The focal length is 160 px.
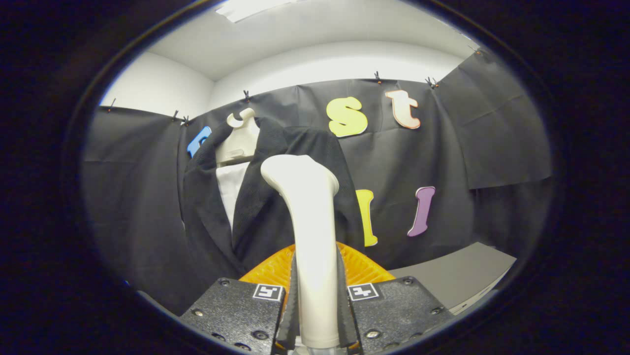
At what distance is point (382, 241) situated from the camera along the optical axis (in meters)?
0.68

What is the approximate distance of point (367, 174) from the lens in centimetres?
68.8

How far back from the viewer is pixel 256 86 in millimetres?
959

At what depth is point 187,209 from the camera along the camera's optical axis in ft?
0.81

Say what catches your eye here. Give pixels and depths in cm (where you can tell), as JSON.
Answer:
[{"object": "dark jacket", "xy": [266, 197], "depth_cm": 24.6}, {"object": "garment steamer", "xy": [307, 217], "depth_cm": 12.0}, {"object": "grey bench", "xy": [457, 273]}, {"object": "black cloth wall", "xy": [443, 162], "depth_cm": 67.2}, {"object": "pale hanger", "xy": [239, 138]}]

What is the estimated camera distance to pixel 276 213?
249mm

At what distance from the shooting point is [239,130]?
0.31 m

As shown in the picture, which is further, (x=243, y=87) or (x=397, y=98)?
(x=243, y=87)

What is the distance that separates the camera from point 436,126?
2.187ft

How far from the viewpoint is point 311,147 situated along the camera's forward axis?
11.17 inches

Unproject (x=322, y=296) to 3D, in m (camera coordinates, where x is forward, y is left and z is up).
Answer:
(0.084, -0.002, -0.087)

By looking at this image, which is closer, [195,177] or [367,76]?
[195,177]

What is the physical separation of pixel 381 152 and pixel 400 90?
477mm

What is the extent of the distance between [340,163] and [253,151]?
0.17 m

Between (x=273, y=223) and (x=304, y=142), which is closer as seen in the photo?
(x=273, y=223)

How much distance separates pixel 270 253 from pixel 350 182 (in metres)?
0.19

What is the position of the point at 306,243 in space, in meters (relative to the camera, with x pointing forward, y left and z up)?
(0.110, 0.009, -0.050)

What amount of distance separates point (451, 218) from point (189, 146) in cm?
170.3
